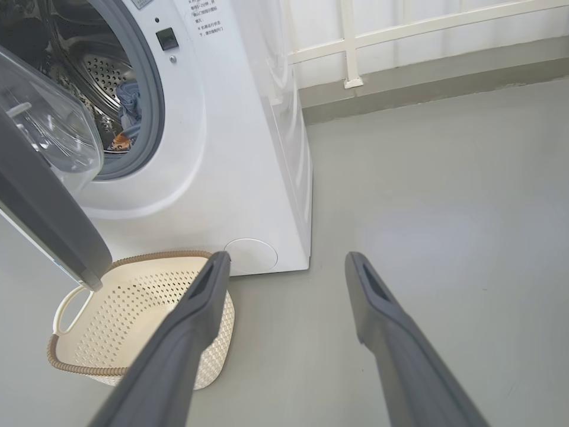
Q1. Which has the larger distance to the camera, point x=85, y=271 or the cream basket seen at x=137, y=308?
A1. In terms of distance to the camera, between point x=85, y=271 and the cream basket seen at x=137, y=308 the larger belongs to the cream basket seen at x=137, y=308.

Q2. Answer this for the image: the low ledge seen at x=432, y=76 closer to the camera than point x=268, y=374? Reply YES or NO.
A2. NO

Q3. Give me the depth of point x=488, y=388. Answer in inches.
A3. From the lens, point x=488, y=388 is about 14.2 inches away.

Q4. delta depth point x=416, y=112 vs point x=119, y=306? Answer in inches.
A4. The additional distance from the camera to point x=416, y=112, beyond point x=119, y=306, is 17.7 inches.

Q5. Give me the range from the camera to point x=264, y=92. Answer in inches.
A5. The distance between the lens and point x=264, y=92 is 14.3 inches.

